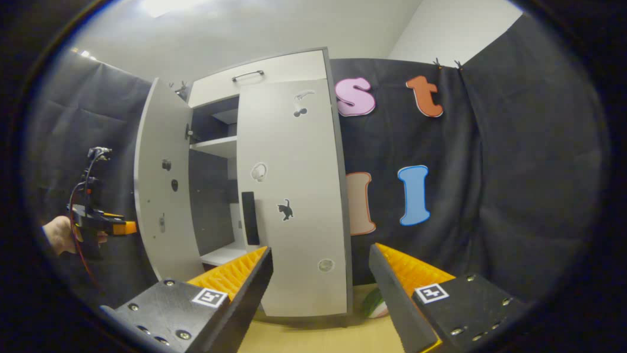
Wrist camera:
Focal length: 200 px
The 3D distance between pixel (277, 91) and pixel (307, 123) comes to 6.2in.
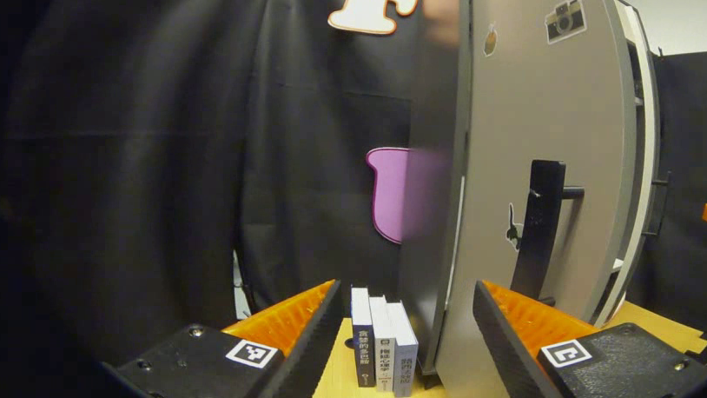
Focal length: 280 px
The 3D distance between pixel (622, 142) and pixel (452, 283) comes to 13.7in.
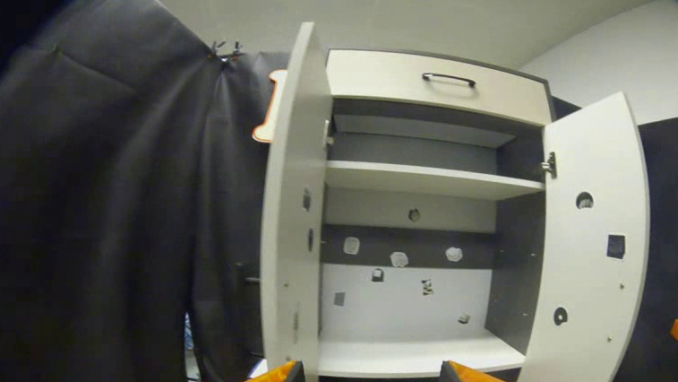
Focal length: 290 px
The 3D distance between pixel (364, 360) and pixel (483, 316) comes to 17.1in.
